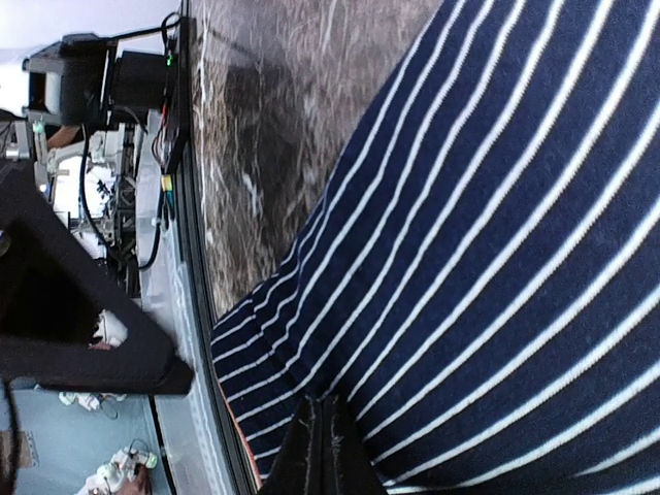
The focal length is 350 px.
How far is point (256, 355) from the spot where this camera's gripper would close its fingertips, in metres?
0.031

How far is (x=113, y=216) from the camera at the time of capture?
3214mm

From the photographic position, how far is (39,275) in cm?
9.1

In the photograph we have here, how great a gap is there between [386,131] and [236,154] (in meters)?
0.114

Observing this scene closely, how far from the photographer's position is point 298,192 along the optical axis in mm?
122

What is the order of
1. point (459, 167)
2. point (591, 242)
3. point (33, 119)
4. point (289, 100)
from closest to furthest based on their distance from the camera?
point (591, 242) → point (459, 167) → point (289, 100) → point (33, 119)

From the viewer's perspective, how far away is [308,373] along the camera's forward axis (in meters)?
0.098

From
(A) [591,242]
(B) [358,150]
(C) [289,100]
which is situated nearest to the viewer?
(A) [591,242]

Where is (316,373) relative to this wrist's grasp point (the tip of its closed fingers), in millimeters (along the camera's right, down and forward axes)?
(-2, -16, 3)

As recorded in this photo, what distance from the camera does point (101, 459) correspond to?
2.246 ft

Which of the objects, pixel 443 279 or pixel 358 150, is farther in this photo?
pixel 358 150

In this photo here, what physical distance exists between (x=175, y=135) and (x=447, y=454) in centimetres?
29.4

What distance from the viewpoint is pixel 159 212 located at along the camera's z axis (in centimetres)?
36.3

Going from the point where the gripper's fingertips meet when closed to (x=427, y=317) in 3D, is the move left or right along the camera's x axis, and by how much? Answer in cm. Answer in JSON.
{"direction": "right", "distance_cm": 2.1}

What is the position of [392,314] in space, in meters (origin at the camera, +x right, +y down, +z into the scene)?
(0.016, 0.015, 0.076)

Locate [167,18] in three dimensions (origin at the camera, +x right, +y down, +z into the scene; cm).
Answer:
(-18.2, -27.3, 33.3)

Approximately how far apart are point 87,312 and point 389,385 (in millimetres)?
93

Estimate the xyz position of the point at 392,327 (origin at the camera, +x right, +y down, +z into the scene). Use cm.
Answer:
(1.6, 1.8, 7.6)

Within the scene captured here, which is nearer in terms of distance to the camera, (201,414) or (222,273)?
(222,273)

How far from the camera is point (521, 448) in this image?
0.050m

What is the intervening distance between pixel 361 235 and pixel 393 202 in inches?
0.52

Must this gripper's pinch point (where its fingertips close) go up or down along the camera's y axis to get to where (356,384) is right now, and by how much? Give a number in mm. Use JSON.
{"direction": "up", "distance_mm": 17}

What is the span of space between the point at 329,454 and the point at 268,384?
35 mm

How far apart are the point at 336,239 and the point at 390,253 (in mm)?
21

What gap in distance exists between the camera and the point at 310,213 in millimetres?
116

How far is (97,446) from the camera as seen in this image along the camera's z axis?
700 millimetres

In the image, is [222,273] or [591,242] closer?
[591,242]
